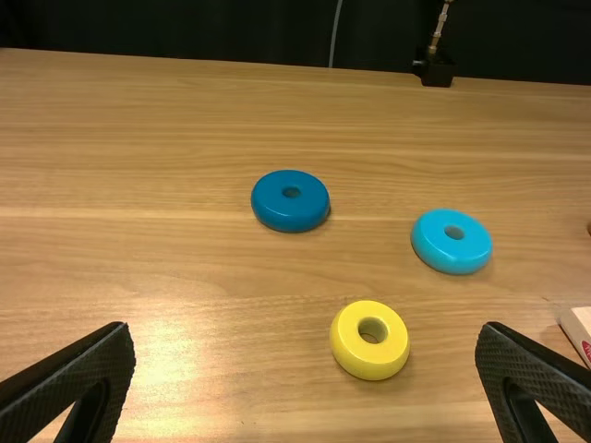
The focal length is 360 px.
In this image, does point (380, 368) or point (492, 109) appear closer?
point (380, 368)

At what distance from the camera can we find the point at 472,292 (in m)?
0.269

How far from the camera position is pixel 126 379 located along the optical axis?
0.079 m

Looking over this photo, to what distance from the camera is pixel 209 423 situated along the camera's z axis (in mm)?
188

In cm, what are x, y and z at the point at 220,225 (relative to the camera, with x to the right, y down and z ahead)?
(-6.4, 0.5, 29.7)

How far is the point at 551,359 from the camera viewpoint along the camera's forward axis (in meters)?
0.066

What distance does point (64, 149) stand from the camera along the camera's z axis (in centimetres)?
35.6

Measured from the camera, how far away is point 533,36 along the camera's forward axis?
64.8 centimetres

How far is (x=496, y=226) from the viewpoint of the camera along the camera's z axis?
32.7 cm

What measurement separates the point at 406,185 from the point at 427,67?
28.8 centimetres

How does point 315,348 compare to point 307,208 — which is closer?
point 315,348

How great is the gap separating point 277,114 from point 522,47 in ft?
1.720

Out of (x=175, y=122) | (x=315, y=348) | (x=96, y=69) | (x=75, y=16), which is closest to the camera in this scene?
(x=315, y=348)

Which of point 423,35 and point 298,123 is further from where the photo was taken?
point 423,35

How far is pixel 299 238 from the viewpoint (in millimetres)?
294

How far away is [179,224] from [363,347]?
0.570 ft

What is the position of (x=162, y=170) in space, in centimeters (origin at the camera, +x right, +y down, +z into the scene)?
(-13.0, -4.7, 34.5)

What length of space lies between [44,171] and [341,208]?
0.273 meters

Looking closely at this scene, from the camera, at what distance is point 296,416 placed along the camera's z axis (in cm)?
19.4

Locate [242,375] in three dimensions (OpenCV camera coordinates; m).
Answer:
(-0.033, 0.090, 0.208)

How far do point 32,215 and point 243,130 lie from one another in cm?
21.8

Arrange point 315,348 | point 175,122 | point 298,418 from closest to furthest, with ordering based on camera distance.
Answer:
point 298,418 < point 315,348 < point 175,122

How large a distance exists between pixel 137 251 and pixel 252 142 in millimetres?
179
